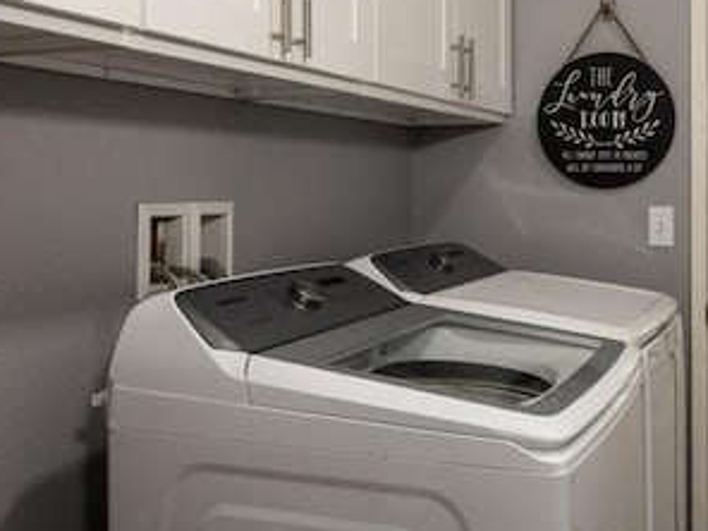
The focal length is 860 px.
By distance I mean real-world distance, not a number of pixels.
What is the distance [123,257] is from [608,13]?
4.91 feet

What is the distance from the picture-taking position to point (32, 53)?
4.31 feet

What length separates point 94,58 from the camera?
4.53 ft

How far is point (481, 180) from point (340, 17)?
105 centimetres

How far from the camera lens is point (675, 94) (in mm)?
2251

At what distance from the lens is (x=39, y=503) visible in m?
1.53

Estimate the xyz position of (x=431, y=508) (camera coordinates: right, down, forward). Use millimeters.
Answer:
(101, 303, 1096)

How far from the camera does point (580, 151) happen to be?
2.38m

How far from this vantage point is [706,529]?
2273mm

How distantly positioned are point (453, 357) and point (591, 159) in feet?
3.51

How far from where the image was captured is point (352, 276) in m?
1.74

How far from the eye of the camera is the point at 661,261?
2299 mm

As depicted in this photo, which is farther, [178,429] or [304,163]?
[304,163]

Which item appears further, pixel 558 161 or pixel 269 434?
pixel 558 161

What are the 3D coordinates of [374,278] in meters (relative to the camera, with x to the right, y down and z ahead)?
(0.05, 0.03, 1.80)

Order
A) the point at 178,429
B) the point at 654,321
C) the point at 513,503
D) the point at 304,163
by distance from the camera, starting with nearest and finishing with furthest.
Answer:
the point at 513,503 → the point at 178,429 → the point at 654,321 → the point at 304,163

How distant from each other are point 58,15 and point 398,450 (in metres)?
0.67

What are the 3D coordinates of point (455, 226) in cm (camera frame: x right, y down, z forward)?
(31, -12, 261)

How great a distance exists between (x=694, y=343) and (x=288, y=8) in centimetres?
146

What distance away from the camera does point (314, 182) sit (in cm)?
216

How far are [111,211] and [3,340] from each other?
29 cm

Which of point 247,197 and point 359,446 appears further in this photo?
point 247,197

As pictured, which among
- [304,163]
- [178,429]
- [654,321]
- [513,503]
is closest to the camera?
[513,503]
